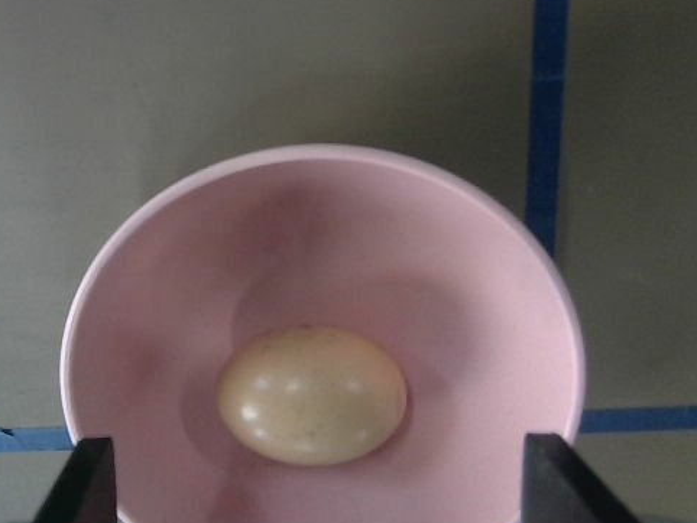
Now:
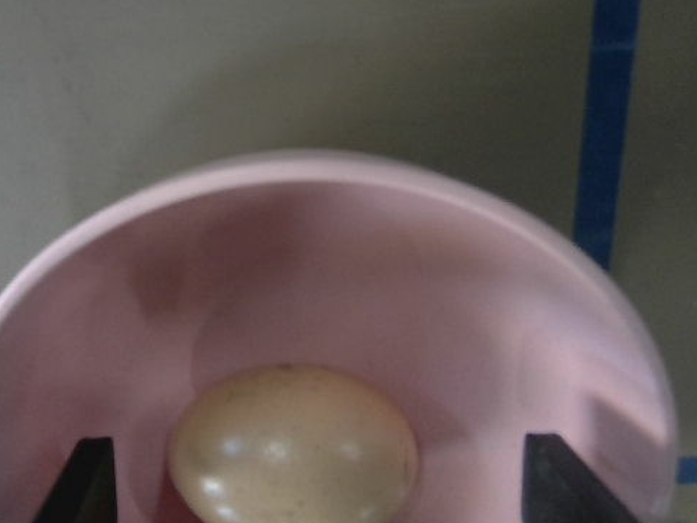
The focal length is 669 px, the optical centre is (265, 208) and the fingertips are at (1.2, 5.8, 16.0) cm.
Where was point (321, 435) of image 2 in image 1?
[335, 376]
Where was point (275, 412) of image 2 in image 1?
[300, 359]
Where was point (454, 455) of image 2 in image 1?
[436, 396]
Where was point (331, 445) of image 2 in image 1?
[342, 383]
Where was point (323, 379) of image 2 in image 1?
[335, 335]
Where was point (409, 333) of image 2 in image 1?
[401, 299]
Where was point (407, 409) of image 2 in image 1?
[398, 359]
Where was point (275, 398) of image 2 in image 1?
[299, 348]
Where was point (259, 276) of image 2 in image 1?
[287, 250]
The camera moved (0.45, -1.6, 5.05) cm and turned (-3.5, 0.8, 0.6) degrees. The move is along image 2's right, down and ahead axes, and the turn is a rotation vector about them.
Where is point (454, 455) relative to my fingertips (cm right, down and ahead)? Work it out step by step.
Match in image 1: (436, 396)
Lens distortion: small
Corrected for the turn = (436, 396) rotated by (3.5, -0.8, -0.6) degrees = (425, 350)
Parallax in y = 350 − 455 = -105 px
Pixels from centre = 350 − 208 = 142 px
Depth = (focal length × move down − pixels from centre × move ahead) ÷ parallax = (669 × (-1.6) − 142 × 5.05) ÷ (-105) = (-1070.4 − 717.1) ÷ (-105) = -1787.5 ÷ (-105) = 17.0 cm
Right of the camera = (x − centre x) × depth ÷ focal length = (454 − 265) × 17.0 ÷ 669 = 4.8 cm
Down from the camera = (y − centre y) × depth ÷ focal length = (455 − 208) × 17.0 ÷ 669 = 6.3 cm
From the fingertips = (right, down, depth) − fingertips = (4.8, 6.3, 17.0) − (1.2, 5.8, 16.0) = (3.6, 0.5, 1.0) cm
Between the fingers? maybe
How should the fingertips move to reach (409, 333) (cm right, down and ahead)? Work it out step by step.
Match in image 1: (401, 299)
Lens distortion: small
Corrected for the turn = (401, 299) rotated by (3.5, -0.8, -0.6) degrees = (391, 256)
Parallax in y = 256 − 333 = -77 px
Pixels from centre = 256 − 208 = 48 px
Depth = (focal length × move down − pixels from centre × move ahead) ÷ parallax = (669 × (-1.6) − 48 × 5.05) ÷ (-77) = (-1070.4 − 242.4) ÷ (-77) = -1312.8 ÷ (-77) = 17.0 cm
Right of the camera = (x − centre x) × depth ÷ focal length = (409 − 265) × 17.0 ÷ 669 = 3.7 cm
Down from the camera = (y − centre y) × depth ÷ focal length = (333 − 208) × 17.0 ÷ 669 = 3.2 cm
From the fingertips = (right, down, depth) − fingertips = (3.7, 3.2, 17.0) − (1.2, 5.8, 16.0) = (2.5, -2.6, 1.0) cm
Between the fingers? no
